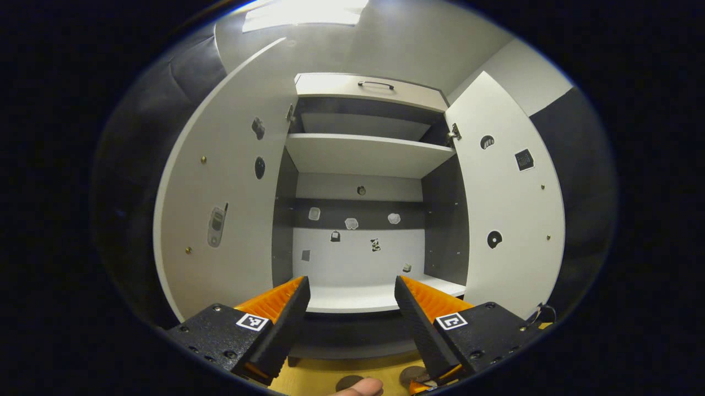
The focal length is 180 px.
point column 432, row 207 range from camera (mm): 577
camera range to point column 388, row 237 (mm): 610
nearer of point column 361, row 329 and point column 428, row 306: point column 428, row 306
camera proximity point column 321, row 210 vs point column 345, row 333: point column 345, row 333
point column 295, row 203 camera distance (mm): 602
